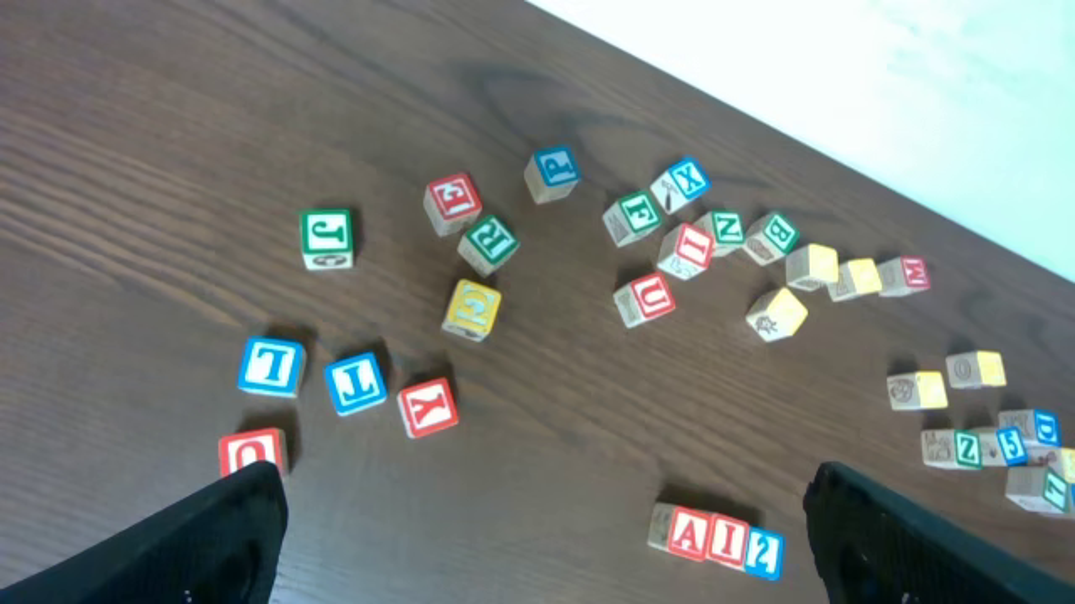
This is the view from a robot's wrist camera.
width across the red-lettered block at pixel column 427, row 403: 1.2 inches
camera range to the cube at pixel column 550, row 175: 15.8 inches
